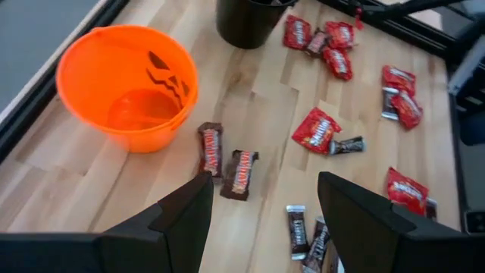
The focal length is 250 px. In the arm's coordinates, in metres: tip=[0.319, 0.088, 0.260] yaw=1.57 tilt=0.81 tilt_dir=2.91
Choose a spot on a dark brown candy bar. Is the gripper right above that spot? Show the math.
Dark brown candy bar: at (235, 190)
Where the gripper would land: (209, 231)
Error right in the image ~ 0.033 m
Error up in the image ~ 0.054 m
Image right, in the arm's axes = (cos(yaw), sin(yaw)) = (cos(1.57), sin(1.57)) = (0.001, 1.000)
Image up, in the arm's axes = (-sin(yaw), cos(yaw)) = (-1.000, 0.001)
Move = error right * image right + error up * image up = 0.033 * (0.001, 1.000) + 0.054 * (-1.000, 0.001) = (-0.054, 0.033) m
New position = tip + move = (0.319, 0.088) + (-0.054, 0.033) = (0.265, 0.121) m
Length of the move = sqrt((-0.054)**2 + 0.033**2) = 0.063 m
Lined up (within 0.02 m)? 0.063 >= 0.02, so no
